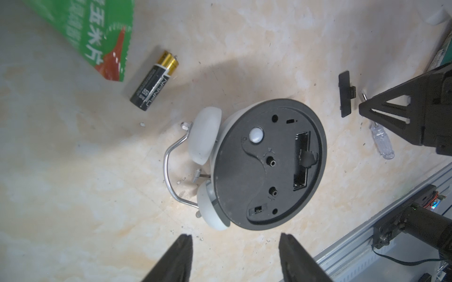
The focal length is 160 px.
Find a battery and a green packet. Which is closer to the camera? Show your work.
Battery: at (160, 72), depth ≈ 12.6 cm
Green packet: at (93, 22), depth ≈ 8.2 cm
Comparison: 8.2 < 12.6
Closer to the camera: green packet
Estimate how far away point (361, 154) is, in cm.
25.7
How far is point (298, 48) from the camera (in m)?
0.173
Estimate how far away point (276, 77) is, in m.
0.173
